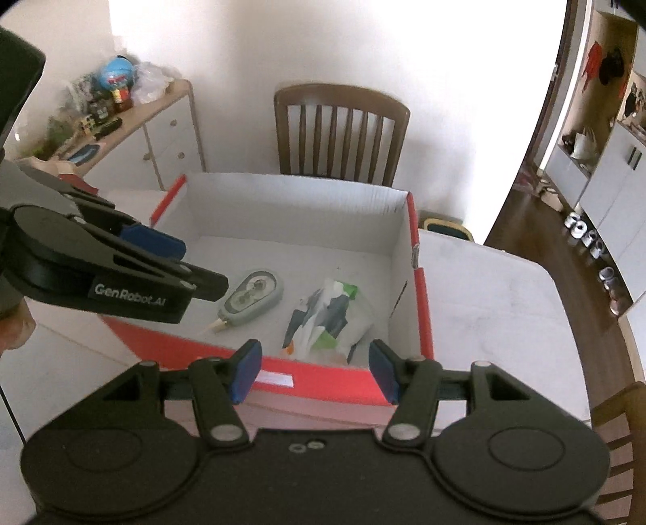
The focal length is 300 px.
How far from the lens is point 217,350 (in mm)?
193

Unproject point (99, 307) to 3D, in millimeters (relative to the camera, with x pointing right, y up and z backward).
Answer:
(-80, -12, -89)

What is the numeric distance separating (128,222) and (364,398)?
0.24 m

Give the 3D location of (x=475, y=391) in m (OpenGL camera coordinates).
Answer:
(0.043, -0.031, -0.069)

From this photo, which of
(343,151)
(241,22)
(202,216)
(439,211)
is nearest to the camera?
(202,216)

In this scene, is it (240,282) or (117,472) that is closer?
(117,472)

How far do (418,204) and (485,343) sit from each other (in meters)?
0.96

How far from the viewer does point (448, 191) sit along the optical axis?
3.587ft

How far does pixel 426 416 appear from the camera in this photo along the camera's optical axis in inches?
2.39

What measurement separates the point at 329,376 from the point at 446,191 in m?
1.11

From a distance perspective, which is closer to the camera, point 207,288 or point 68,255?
point 68,255

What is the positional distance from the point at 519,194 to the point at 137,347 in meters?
2.58

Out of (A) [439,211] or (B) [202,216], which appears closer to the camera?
(B) [202,216]

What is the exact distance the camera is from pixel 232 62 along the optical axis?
0.81 meters

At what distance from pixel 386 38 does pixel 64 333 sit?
3.471 feet

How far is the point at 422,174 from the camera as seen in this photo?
3.478 ft

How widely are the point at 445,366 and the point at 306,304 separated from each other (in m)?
0.17

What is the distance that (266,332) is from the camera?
318 mm

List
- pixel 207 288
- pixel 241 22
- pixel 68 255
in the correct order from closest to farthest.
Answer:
1. pixel 68 255
2. pixel 207 288
3. pixel 241 22

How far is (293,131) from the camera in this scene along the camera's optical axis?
0.98 meters

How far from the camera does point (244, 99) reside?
3.029ft

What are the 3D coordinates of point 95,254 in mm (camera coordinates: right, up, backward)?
(-78, 8, -85)

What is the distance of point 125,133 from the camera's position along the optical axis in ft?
2.10
